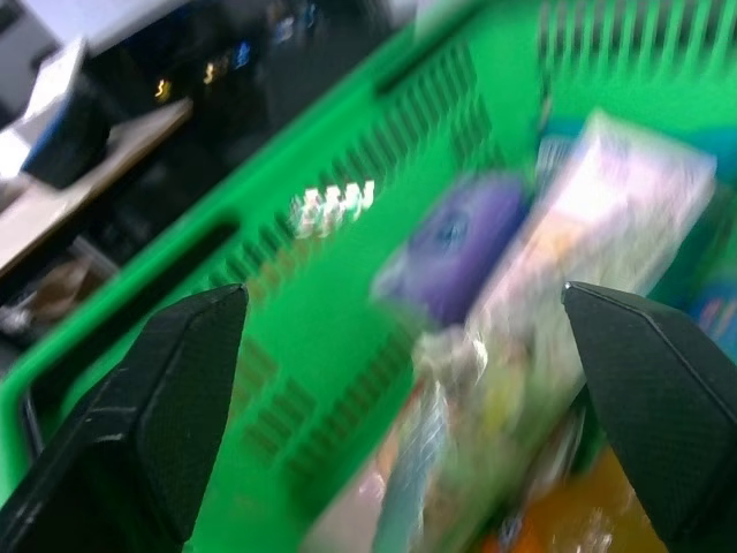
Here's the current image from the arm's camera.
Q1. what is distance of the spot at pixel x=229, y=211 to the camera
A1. 0.232 m

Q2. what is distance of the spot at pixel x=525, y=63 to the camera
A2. 0.319 m

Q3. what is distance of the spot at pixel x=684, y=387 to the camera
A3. 0.067 m

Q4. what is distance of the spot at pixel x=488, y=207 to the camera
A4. 0.268 m

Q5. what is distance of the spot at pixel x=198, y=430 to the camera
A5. 0.074 m

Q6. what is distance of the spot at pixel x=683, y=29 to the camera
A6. 0.246 m

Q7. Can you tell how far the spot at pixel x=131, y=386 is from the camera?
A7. 0.064 m

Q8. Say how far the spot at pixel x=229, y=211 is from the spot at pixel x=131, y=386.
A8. 0.179 m

